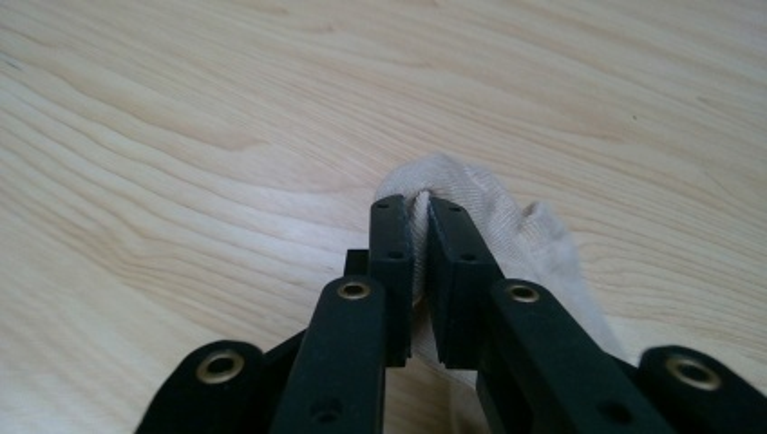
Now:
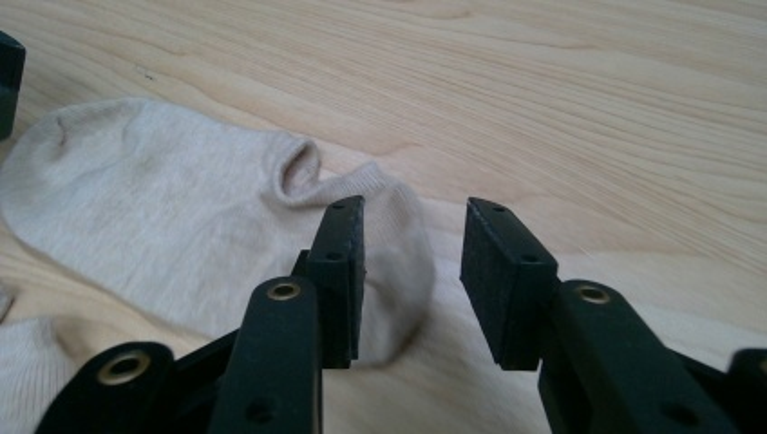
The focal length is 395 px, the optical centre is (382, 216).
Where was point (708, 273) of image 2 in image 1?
hidden
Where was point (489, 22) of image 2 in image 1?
[347, 38]
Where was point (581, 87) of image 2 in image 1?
[412, 99]
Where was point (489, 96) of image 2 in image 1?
[334, 103]
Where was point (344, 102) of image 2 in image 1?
[206, 101]
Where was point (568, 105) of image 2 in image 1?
[398, 114]
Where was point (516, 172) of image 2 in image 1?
[343, 167]
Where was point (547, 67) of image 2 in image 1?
[387, 81]
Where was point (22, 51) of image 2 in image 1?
moved
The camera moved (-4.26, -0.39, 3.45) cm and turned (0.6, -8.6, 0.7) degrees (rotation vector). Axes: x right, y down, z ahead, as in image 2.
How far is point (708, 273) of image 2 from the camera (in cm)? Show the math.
Same point in image 1: hidden, so can't triangulate
Estimated depth: about 12.9 cm
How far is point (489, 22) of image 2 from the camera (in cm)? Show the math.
Same point in image 1: (347, 38)
Lens distortion: small
Without the rotation = (347, 38) rotated by (-0.6, 8.6, -0.7) degrees = (404, 43)
Disparity in x = 404 - 489 = -85 px
Pixels from centre = 404 - 382 = 22 px
Depth = (focal length * move right - pixels from centre * move ahead) / disparity = (395 * (-4.26) - 22 * 3.45) / (-85) = (-1682.7 - 75.9) / (-85) = -1758.6 / (-85) = 20.7 cm
